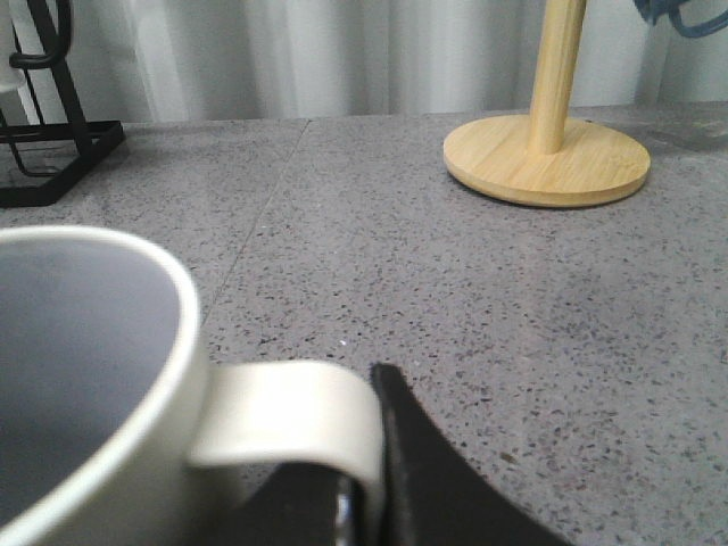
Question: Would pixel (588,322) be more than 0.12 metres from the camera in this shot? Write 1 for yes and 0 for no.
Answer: 1

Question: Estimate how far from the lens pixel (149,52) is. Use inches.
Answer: It's about 19.0 inches away.

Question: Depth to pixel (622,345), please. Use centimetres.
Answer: 20.6 centimetres.

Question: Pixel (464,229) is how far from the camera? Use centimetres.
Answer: Roughly 29.4 centimetres.

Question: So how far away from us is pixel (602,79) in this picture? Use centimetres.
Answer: That's 47.8 centimetres.

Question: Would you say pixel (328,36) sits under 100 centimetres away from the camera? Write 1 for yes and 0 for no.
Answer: 1

